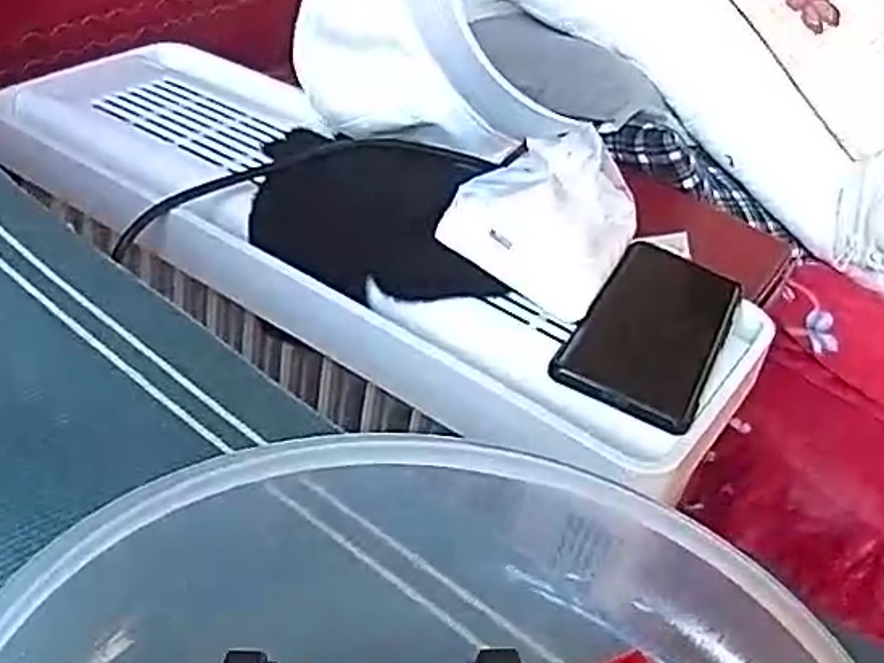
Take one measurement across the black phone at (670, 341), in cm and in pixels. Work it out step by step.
Actual size ≈ 7.6 cm
Opposite edges: (591, 306), (716, 362)
Size in the image = sqrt((716 - 591)^2 + (362 - 306)^2) = 137 px
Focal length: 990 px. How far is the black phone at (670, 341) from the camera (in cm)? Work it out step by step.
Distance = focal length * actual size / size in the image = 990 * 7.6 / 137 = 54.9 cm
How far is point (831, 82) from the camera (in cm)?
98.3
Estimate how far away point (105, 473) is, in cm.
27.3
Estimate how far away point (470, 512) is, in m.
0.252
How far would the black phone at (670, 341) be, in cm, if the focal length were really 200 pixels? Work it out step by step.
Distance = focal length * actual size / size in the image = 200 * 7.6 / 137 = 11.1 cm
